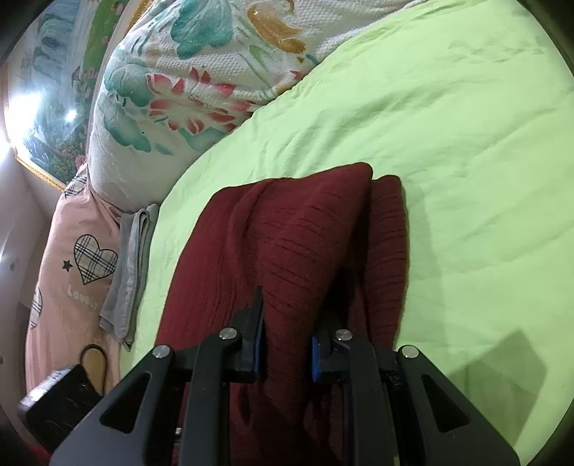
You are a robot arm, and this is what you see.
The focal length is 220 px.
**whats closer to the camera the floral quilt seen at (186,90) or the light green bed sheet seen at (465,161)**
the light green bed sheet

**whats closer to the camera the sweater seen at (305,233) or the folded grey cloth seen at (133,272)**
the sweater

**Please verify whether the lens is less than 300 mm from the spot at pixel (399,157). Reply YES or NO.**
YES

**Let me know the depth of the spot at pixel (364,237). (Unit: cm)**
approximately 11.9 cm

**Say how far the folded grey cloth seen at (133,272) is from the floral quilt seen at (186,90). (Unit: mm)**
approximately 551 mm

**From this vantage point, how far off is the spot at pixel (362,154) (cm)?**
approximately 17.0 cm

